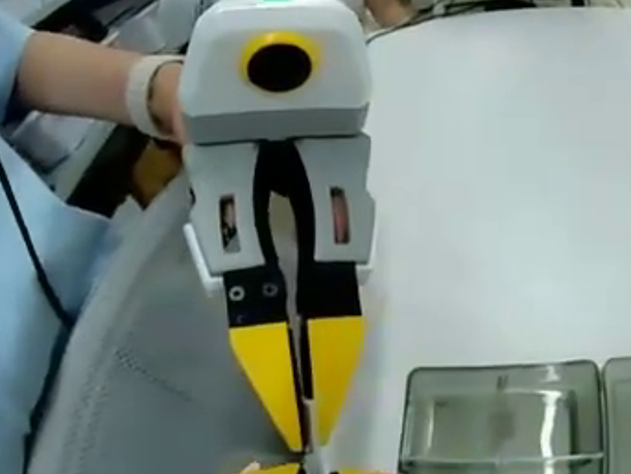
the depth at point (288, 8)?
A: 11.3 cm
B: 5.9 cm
A: 11.3 cm
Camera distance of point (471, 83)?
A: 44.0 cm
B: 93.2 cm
A: 44.0 cm
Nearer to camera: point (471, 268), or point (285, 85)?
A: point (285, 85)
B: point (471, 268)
A: point (285, 85)
